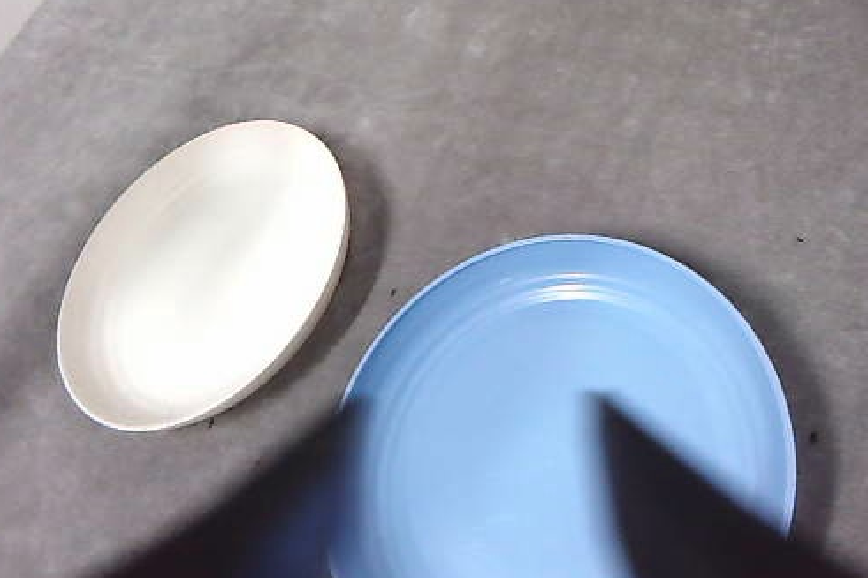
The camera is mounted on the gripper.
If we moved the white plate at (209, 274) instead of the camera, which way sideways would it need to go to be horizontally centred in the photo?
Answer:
Right.
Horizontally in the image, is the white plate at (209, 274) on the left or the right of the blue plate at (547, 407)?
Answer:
Left.
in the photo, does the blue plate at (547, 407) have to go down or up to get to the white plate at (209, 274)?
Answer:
Up.
